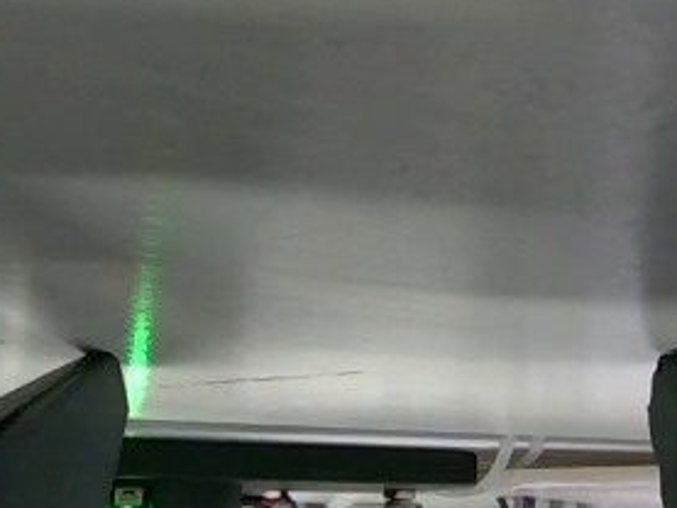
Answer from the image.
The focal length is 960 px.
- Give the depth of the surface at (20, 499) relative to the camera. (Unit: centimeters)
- approx. 11.5 cm
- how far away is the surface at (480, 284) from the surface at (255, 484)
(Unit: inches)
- approx. 7.0 in
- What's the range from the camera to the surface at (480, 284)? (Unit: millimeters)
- approx. 106 mm
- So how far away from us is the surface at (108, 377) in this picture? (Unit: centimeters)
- approx. 14.6 cm
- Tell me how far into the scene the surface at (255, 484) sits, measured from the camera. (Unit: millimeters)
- approx. 268 mm
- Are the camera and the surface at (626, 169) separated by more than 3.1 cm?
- yes
